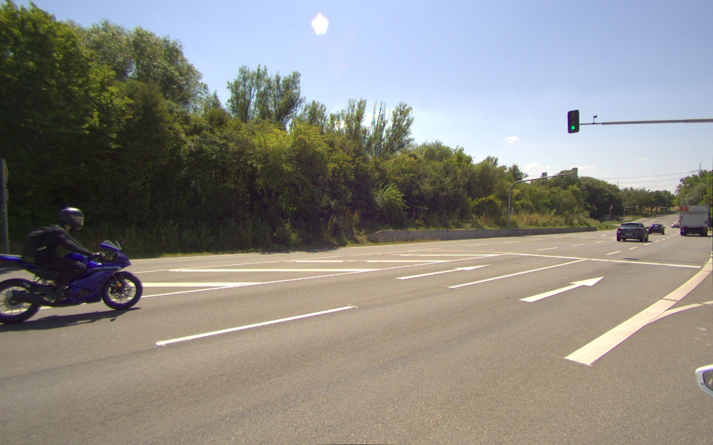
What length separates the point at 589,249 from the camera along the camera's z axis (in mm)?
18465

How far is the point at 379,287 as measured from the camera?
803 centimetres

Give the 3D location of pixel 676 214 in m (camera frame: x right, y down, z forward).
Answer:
(38.33, -1.22, 44.22)

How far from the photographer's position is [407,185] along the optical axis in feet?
106

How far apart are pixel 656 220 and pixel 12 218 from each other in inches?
2539

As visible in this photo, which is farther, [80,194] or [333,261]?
[80,194]

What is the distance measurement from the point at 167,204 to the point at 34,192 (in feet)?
16.6

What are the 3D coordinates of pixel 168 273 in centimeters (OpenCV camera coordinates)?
(-507, 125, 971)

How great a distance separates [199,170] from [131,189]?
3.92 m

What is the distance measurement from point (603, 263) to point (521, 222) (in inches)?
1323

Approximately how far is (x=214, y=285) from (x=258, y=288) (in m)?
1.01

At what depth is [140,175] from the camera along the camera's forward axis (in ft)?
56.7

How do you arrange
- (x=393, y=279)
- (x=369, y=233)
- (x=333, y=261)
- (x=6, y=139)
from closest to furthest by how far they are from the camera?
(x=393, y=279) → (x=333, y=261) → (x=6, y=139) → (x=369, y=233)

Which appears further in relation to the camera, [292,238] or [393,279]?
[292,238]

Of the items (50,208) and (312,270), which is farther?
(50,208)

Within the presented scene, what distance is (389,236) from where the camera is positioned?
26.9m

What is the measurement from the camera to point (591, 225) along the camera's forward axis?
71289 millimetres

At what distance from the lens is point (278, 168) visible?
20.0 m

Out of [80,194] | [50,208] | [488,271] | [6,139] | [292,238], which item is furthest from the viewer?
[292,238]

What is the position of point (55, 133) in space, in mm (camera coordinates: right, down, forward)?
(-11761, -3411, 14170)

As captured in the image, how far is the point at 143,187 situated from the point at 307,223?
913 centimetres

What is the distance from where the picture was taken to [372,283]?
27.8 feet

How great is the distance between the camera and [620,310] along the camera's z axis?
6169 mm
